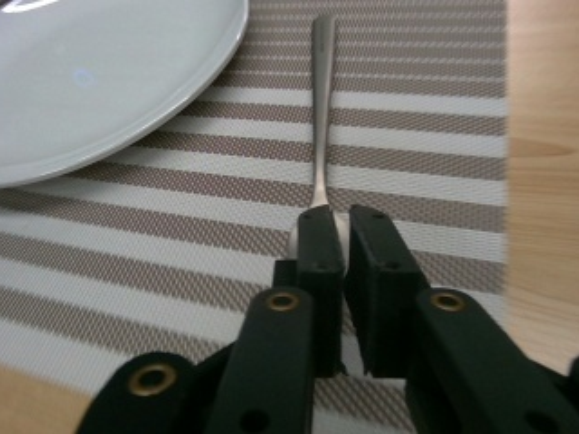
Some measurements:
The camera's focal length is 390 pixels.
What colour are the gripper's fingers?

Black

depth of the striped placemat at column 149, row 237
A rough figure will do.

approx. 16 cm

Any idea how far the spot at pixel column 348, row 205 is from the silver spoon at column 319, row 109? A rough figure will do.

approx. 5 cm

What is the direct line distance between the striped placemat at column 149, row 237 and the white plate at column 69, row 82? A rough figure will do.

approx. 13 cm

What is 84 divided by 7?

84 divided by 7 is 12.

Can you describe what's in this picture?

A black robot gripper is positioned over the near end of a silver utensil that lies on a striped placemat beside a pale plate, with a light wooden surface underneath.

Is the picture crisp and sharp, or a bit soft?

It is a bit soft, with fine details slightly blurred.

